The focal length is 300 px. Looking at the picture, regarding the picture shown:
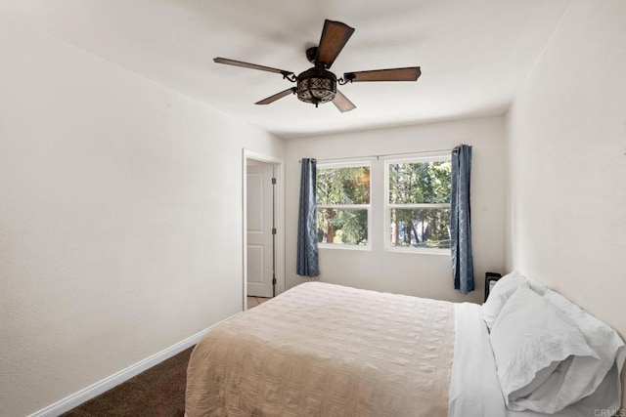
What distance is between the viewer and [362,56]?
6.96ft

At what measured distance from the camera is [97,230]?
2184 millimetres

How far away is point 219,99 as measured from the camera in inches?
117

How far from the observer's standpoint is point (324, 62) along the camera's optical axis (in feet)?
5.93

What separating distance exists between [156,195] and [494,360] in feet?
8.89

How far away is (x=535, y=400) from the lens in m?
1.18

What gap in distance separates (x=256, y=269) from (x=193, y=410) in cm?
296

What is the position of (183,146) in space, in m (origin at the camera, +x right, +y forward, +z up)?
(-1.26, 2.90, 0.60)

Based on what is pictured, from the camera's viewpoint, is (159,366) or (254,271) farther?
(254,271)

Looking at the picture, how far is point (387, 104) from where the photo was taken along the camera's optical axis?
10.2 ft

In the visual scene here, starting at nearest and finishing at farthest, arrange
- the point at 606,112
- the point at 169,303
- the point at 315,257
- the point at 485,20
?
the point at 606,112, the point at 485,20, the point at 169,303, the point at 315,257

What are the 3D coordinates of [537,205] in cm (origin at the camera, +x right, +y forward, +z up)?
(165, 220, 2)

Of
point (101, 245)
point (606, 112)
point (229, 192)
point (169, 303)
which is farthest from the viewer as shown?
point (229, 192)

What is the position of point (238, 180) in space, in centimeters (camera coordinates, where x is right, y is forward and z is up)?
(-91, 363, 35)

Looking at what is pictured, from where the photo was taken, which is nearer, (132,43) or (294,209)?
(132,43)

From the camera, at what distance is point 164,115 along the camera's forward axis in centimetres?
270

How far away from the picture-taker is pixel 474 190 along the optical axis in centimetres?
356

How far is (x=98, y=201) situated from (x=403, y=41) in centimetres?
242

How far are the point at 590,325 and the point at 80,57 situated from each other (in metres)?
3.29

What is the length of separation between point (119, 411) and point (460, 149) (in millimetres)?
3961

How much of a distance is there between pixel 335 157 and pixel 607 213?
3249mm

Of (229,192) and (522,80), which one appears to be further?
(229,192)

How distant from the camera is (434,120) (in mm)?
3635
